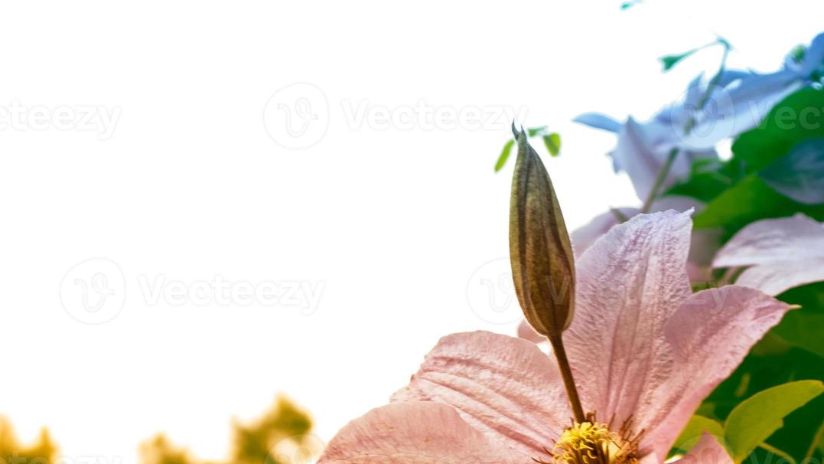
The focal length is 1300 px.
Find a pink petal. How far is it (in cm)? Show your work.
Location: (626, 313)
Opposite edges: (602, 421), (654, 214)
Apparent size = √((654 - 602)² + (421 - 214)²) = 213 px
Actual size ≈ 5.6 cm
Depth = focal length · actual size / apparent size = 1300 · 5.6 / 213 = 34.2 cm
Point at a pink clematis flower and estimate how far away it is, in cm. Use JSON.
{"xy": [531, 441], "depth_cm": 33.8}
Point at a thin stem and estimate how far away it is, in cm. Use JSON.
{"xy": [805, 458], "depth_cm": 41.7}
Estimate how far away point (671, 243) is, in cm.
33.3
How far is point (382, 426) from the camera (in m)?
0.33
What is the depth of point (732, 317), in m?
0.31
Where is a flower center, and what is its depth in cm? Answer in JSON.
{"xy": [588, 460], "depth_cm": 32.1}
